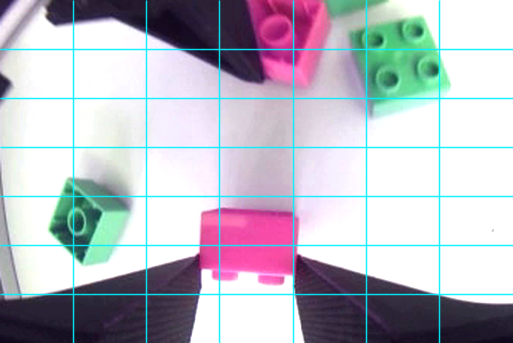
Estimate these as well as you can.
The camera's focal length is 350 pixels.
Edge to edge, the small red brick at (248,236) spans 2.0 centimetres.
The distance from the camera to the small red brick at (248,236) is 10.7 centimetres.
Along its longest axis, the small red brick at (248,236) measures 3.0 centimetres.
